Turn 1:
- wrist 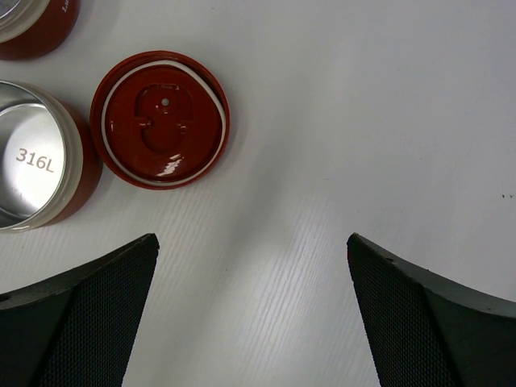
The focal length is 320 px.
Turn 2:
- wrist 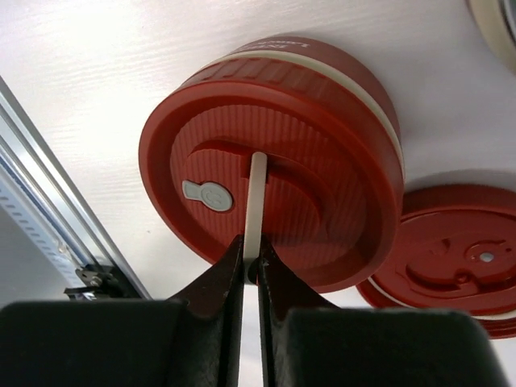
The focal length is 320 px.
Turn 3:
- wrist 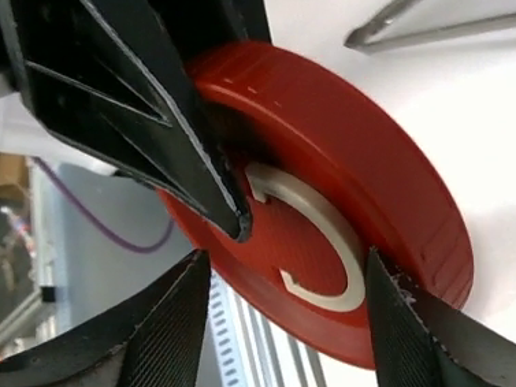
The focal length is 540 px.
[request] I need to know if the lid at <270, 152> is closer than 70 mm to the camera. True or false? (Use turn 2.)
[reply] false
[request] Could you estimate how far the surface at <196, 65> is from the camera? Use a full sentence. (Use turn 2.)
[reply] The surface at <196, 65> lies at roughly 174 mm from the camera.
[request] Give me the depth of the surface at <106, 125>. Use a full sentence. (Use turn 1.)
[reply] The range from the camera to the surface at <106, 125> is 266 mm.
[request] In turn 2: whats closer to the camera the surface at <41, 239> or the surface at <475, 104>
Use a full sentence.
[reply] Between the surface at <41, 239> and the surface at <475, 104>, the one that comes first in depth is the surface at <475, 104>.
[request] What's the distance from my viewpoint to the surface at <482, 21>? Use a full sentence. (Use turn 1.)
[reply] The surface at <482, 21> appears at a camera distance of 291 mm.
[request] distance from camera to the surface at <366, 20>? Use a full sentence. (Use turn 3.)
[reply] The distance between the lens and the surface at <366, 20> is 513 mm.
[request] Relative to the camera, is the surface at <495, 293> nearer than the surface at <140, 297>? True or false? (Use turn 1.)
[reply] false
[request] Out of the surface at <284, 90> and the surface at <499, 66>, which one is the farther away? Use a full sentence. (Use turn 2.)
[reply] Comparing the surface at <284, 90> with the surface at <499, 66>, the object at greater depth is the surface at <499, 66>.
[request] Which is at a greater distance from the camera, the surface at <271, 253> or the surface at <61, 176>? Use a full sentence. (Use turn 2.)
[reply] Of the surface at <271, 253> and the surface at <61, 176>, the more remote from the camera is the surface at <61, 176>.
